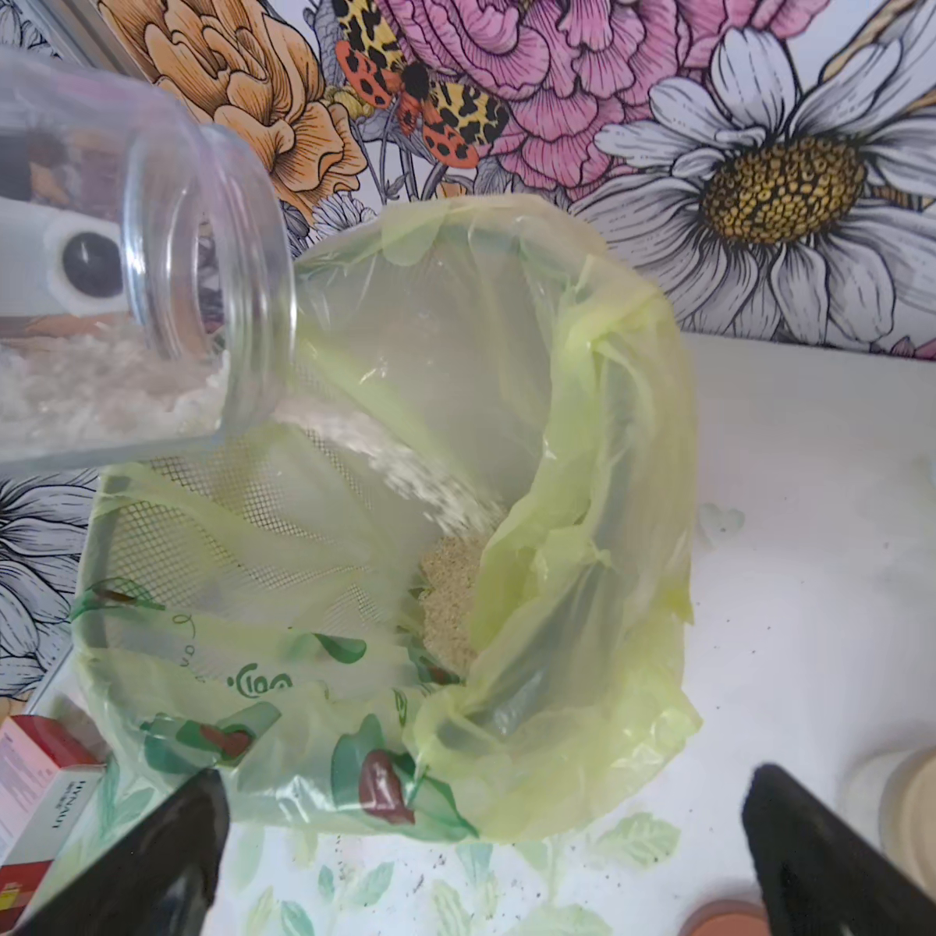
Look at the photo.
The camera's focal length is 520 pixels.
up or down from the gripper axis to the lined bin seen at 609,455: up
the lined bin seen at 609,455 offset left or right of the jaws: 36 mm right
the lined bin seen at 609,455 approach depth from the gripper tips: 86 mm
